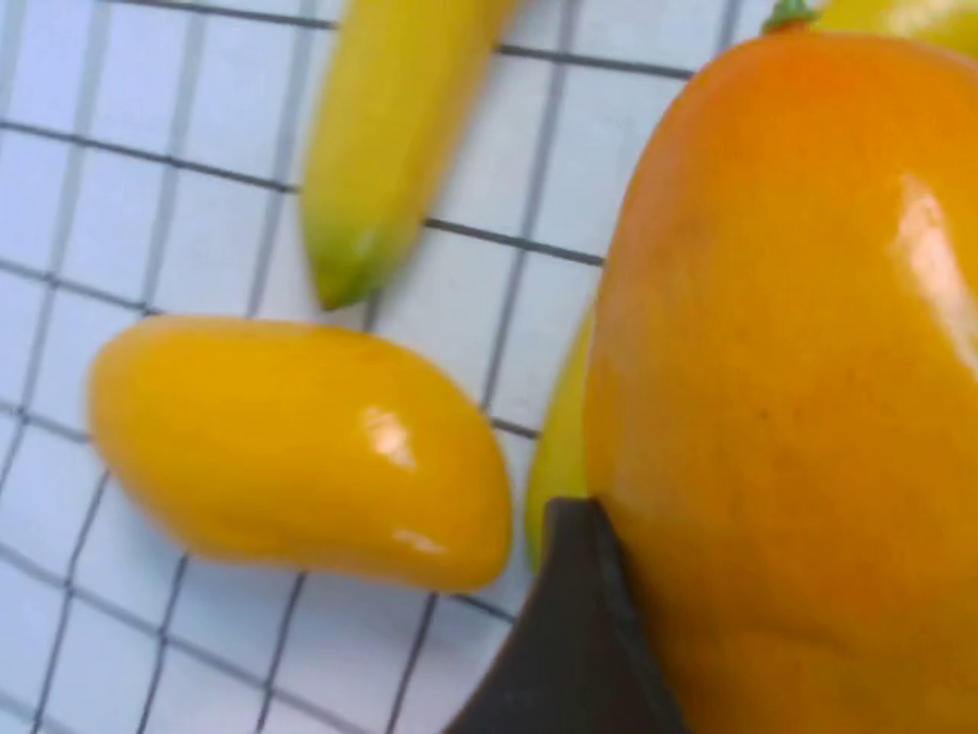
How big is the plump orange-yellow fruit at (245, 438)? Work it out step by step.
Physical size ~ 10.5 cm
Edge pixels: (90, 417), (505, 475)
Size in the image = sqrt((505 - 90)**2 + (475 - 417)**2) = 419 px
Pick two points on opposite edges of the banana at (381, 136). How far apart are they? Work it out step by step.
Physical size ~ 3.2 cm
Edge pixels: (320, 110), (447, 164)
Size in the image = sqrt((447 - 320)**2 + (164 - 110)**2) = 138 px
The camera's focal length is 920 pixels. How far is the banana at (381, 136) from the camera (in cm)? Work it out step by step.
Depth = focal length * physical size / size in the image = 920 * 3.2 / 138 = 21.3 cm
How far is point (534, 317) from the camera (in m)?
0.229
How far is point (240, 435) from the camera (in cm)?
20.5
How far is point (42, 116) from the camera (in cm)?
30.2
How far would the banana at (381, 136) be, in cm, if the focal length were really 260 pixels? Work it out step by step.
Depth = focal length * physical size / size in the image = 260 * 3.2 / 138 = 6.0 cm
